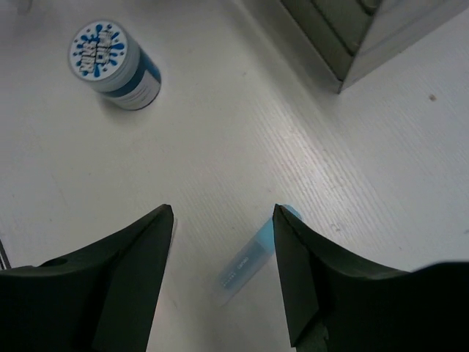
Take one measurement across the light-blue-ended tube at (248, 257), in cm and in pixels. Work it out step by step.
True size ≈ 2.5 cm
Opposite edges: (240, 251), (261, 267)
Size in pixels = √((261 - 240)² + (267 - 251)²) = 26 px
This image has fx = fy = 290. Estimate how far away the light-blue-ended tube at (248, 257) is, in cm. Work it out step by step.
Depth = focal length × true size / size in pixels = 290 × 2.5 / 26 = 27.9 cm
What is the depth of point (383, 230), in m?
0.270
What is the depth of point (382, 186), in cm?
27.4
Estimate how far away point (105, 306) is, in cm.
7.9
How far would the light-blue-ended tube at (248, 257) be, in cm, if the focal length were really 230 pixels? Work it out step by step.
Depth = focal length × true size / size in pixels = 230 × 2.5 / 26 = 22.1 cm
